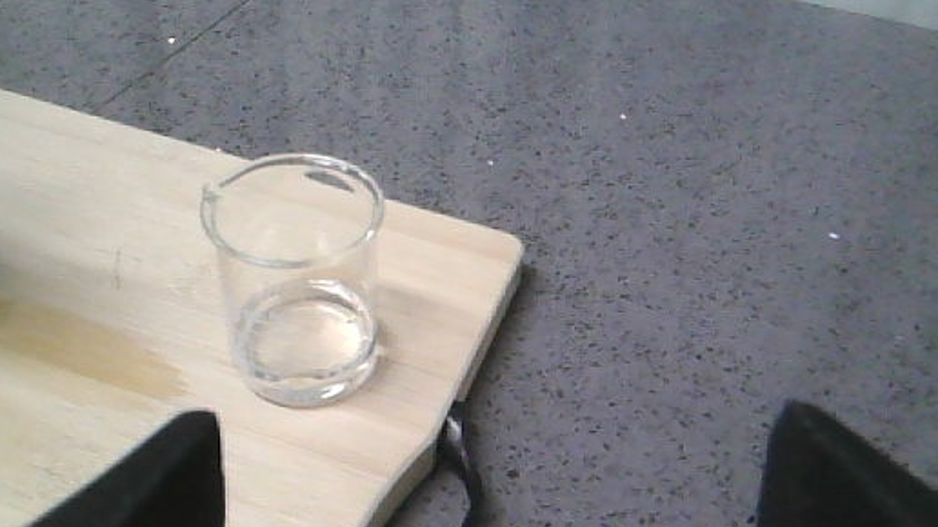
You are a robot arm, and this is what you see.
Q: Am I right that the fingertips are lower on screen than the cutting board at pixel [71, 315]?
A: Yes.
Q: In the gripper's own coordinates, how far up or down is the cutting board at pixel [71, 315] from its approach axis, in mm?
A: 56 down
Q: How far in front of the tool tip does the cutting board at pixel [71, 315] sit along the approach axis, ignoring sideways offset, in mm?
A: 161
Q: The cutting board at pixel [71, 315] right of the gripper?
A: No.
